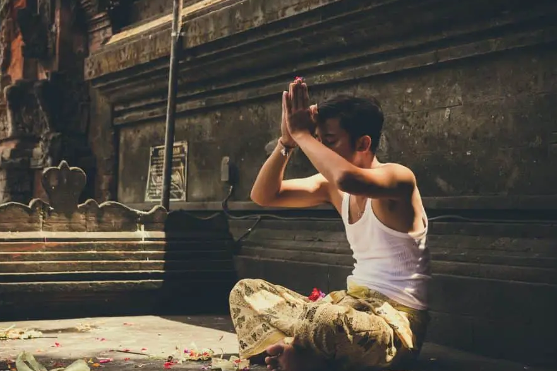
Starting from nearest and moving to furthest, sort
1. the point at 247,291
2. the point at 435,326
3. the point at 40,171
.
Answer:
the point at 247,291 < the point at 435,326 < the point at 40,171

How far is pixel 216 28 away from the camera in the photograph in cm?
858

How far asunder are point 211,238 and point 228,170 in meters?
0.97

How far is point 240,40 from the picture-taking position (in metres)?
8.33

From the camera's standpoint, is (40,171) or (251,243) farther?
(40,171)

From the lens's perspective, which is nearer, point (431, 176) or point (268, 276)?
point (431, 176)

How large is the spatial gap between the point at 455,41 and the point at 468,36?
0.14m

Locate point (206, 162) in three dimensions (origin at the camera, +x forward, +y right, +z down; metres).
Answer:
(9.32, -0.73, -0.24)

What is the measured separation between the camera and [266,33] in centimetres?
795

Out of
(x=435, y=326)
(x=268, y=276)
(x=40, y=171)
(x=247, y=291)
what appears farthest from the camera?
(x=40, y=171)

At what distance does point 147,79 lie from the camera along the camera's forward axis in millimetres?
10084

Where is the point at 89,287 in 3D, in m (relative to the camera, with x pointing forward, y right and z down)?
(7.28, -1.51, 0.82)

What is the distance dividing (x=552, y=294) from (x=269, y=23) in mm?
3730

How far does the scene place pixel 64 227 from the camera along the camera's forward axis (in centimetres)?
739

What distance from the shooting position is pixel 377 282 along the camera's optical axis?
14.7 ft

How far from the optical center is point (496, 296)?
5424 millimetres

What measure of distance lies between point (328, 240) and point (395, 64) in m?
1.47

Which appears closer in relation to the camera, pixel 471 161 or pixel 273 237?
pixel 471 161

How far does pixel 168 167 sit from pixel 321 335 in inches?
198

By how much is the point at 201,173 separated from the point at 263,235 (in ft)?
5.13

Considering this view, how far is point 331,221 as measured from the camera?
734cm

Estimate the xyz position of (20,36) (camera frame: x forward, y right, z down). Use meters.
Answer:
(12.83, -3.65, -2.11)

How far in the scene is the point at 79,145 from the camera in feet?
37.5
